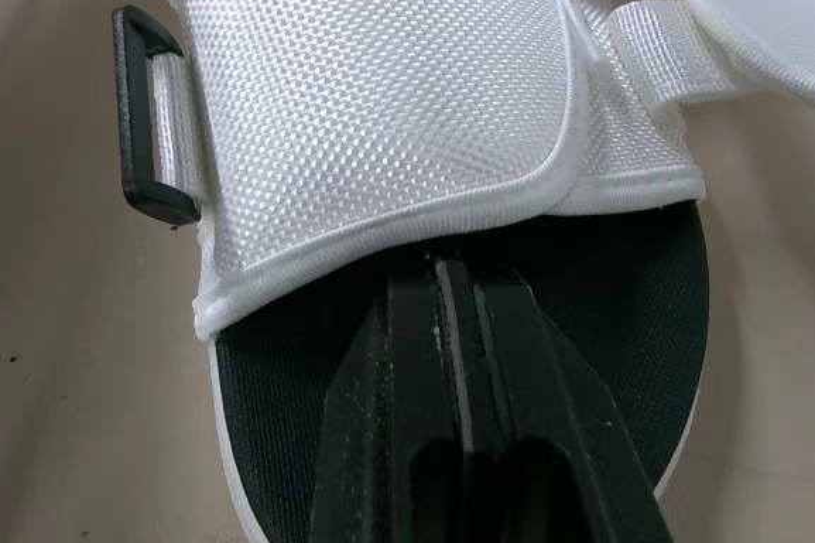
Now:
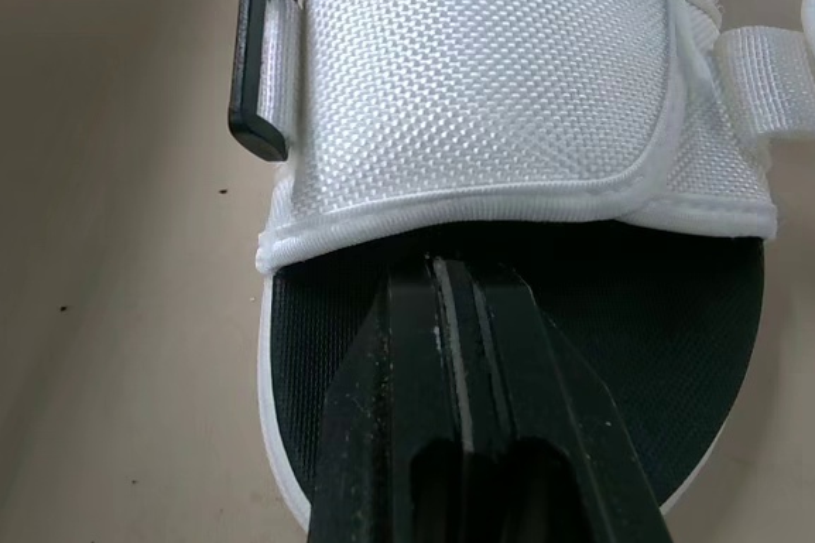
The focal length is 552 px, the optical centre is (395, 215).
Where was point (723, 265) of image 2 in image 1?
[653, 238]
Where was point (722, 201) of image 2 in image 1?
[637, 173]
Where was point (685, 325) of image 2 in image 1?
[617, 302]
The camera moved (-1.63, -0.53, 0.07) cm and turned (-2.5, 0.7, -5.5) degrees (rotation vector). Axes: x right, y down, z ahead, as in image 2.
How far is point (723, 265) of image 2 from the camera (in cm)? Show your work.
Same point in image 1: (653, 238)
Lens distortion: small
With the camera's turn undone = (653, 238) rotated by (2.5, -0.7, 5.5) degrees = (642, 238)
Disparity in x = 642 - 723 = -81 px
Pixels from centre = 642 - 395 = 247 px
Depth = (focal length * move right - pixels from centre * move ahead) / disparity = (552 * (-1.63) - 247 * 0.07) / (-81) = (-899.76 - 17.29) / (-81) = -917.05 / (-81) = 11.3 cm
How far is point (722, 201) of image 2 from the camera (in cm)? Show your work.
Same point in image 1: (637, 173)
Lens distortion: small
With the camera's turn undone = (637, 173) rotated by (2.5, -0.7, 5.5) degrees = (634, 172)
Disparity in x = 634 - 722 = -88 px
Pixels from centre = 634 - 395 = 239 px
Depth = (focal length * move right - pixels from centre * move ahead) / disparity = (552 * (-1.63) - 239 * 0.07) / (-88) = (-899.76 - 16.73) / (-88) = -916.49 / (-88) = 10.4 cm
